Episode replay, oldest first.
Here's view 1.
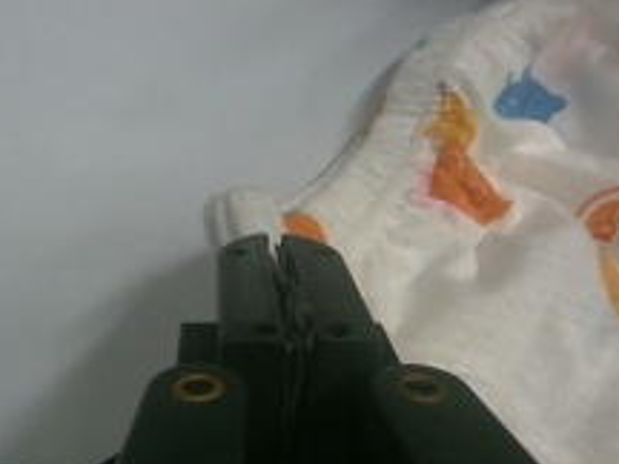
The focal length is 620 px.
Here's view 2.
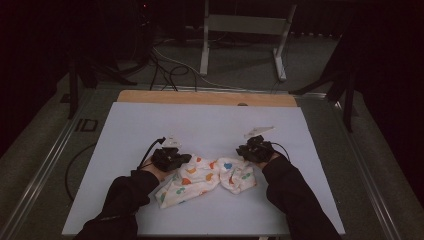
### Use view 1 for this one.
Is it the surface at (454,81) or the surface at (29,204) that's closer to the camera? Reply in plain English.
Checking the surface at (454,81) against the surface at (29,204), the one with less depth is the surface at (29,204).

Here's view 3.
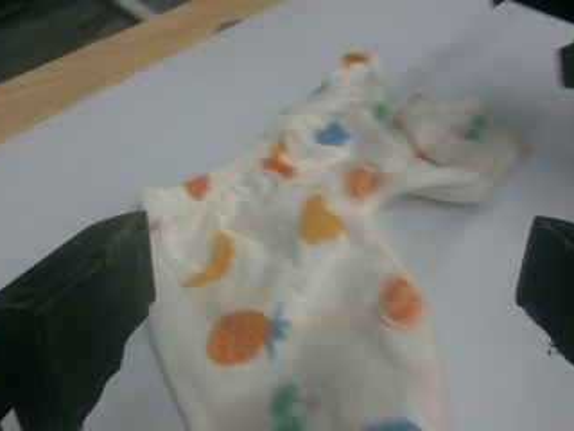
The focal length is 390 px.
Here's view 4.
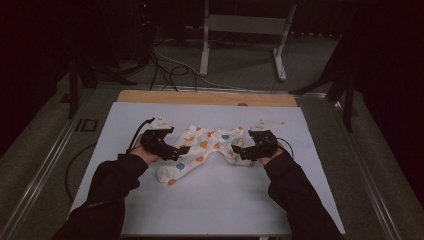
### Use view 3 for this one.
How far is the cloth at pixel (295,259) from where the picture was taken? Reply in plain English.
The distance from the camera to the cloth at pixel (295,259) comes out to 22.3 centimeters.

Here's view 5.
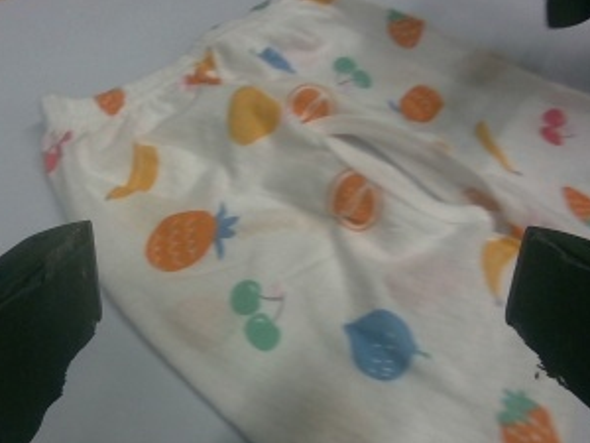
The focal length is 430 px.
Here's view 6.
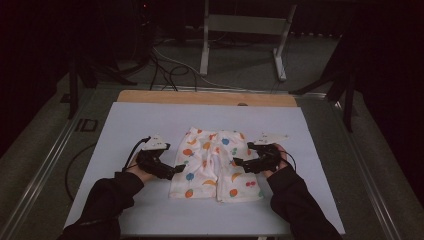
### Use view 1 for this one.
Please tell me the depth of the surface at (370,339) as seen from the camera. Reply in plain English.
The estimated depth of the surface at (370,339) from the camera is 8.4 centimeters.

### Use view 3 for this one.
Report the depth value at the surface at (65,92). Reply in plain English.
The distance from the camera to the surface at (65,92) comes out to 33.9 centimeters.

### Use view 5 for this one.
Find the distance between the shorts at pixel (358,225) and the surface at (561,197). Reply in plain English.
The distance separating the shorts at pixel (358,225) and the surface at (561,197) is roughly 12.7 centimeters.

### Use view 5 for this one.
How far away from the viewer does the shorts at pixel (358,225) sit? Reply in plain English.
The shorts at pixel (358,225) sit 20.0 centimeters from the camera.

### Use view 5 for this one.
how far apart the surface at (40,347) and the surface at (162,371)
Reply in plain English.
The real-world distance between the surface at (40,347) and the surface at (162,371) is approximately 9.7 centimeters.

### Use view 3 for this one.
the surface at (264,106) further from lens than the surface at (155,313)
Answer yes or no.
yes

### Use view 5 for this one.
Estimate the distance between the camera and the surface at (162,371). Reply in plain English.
The photo places the surface at (162,371) at a depth of 15.4 centimeters.

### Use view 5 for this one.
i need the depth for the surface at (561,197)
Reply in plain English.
The distance from the camera to the surface at (561,197) comes out to 24.6 centimeters.

